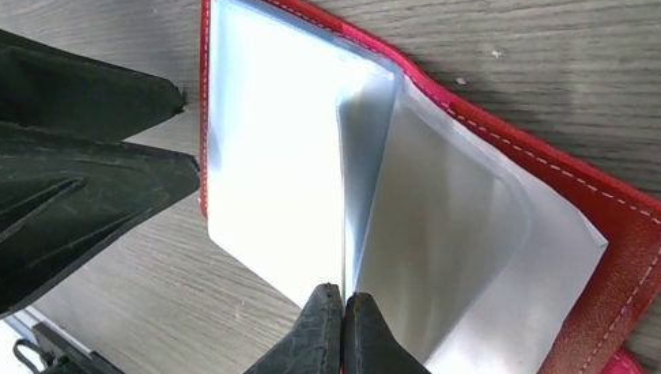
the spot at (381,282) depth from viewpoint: 16.5 centimeters
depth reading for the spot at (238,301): 26.8 centimeters
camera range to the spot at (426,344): 16.4 centimeters
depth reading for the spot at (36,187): 17.9 centimeters
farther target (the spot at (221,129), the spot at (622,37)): the spot at (221,129)
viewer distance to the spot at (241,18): 18.3 centimeters
